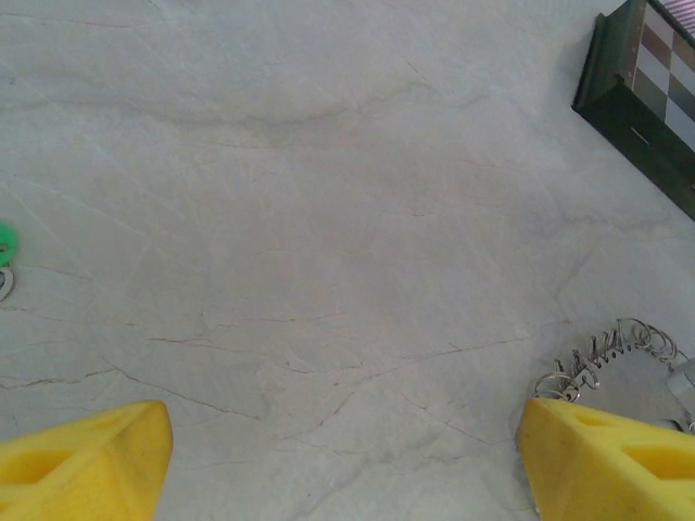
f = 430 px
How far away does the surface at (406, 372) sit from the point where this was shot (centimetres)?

21.4 cm.

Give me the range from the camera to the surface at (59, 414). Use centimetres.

14.8 cm.

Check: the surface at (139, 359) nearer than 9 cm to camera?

No.

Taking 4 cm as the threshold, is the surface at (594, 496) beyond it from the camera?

Yes.

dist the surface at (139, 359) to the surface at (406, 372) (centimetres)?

12.3 cm.

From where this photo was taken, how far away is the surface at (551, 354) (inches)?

10.3 in.

